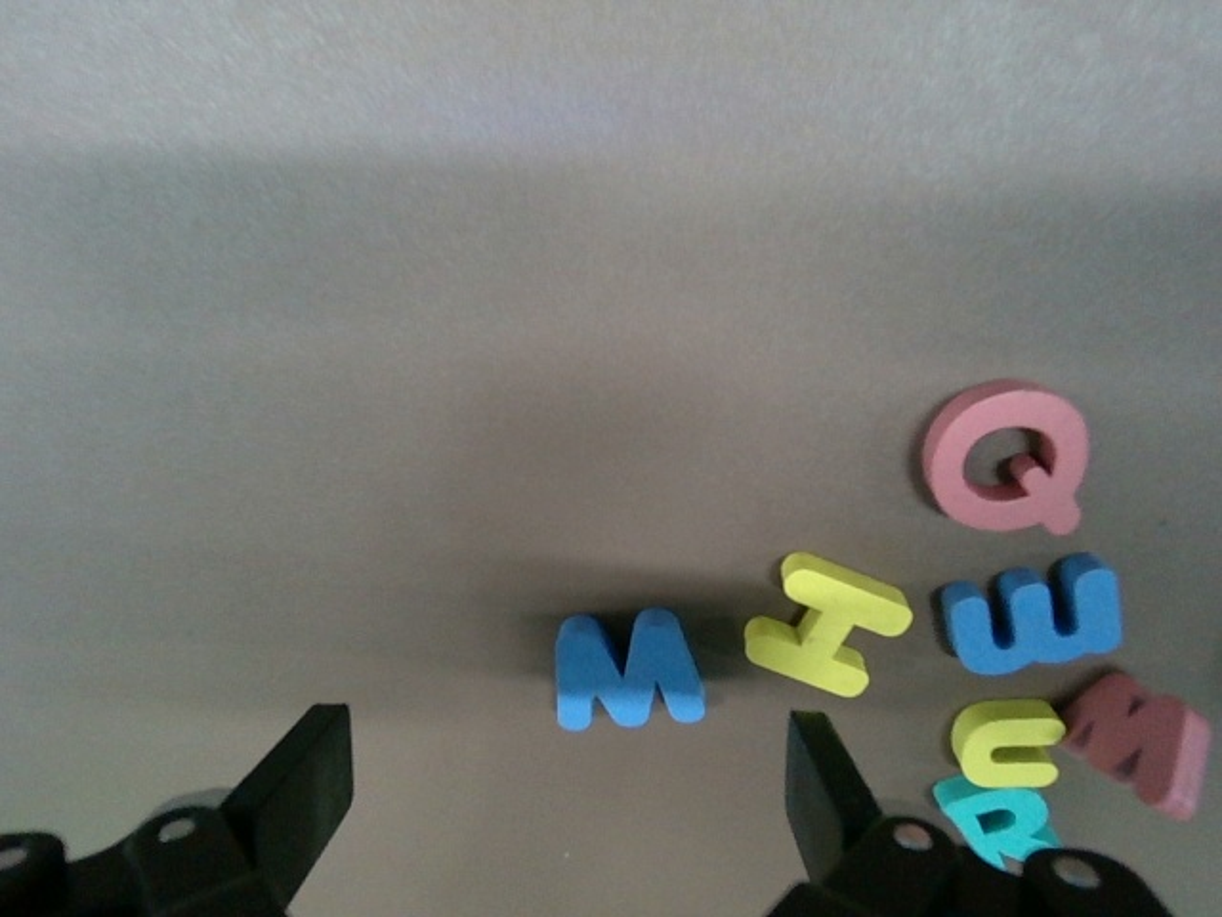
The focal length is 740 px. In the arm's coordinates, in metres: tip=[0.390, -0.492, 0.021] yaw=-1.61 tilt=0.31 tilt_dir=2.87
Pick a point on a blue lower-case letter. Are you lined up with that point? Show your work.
Blue lower-case letter: pixel (592, 677)
Spot straight below the gripper: (582, 679)
Offset right in the picture ≈ 0.002 m
Offset up in the picture ≈ 0.000 m
Picture right, in the arm's axes = (cos(yaw), sin(yaw)) = (cos(-1.61), sin(-1.61)) = (-0.039, -0.999)
Picture up, in the arm's axes = (-sin(yaw), cos(yaw)) = (0.999, -0.039)
Move = offset right * picture right + offset up * picture up = 0.002 * (-0.039, -0.999) + 0.000 * (0.999, -0.039) = (0.000, -0.002) m
New position = tip + move = (0.390, -0.492) + (0.000, -0.002) = (0.390, -0.494) m
Length of the move = sqrt(0.000^2 + (-0.002)^2) = 0.002 m
Lined up (within 0.02 m)? 0.002 < 0.02, so yes
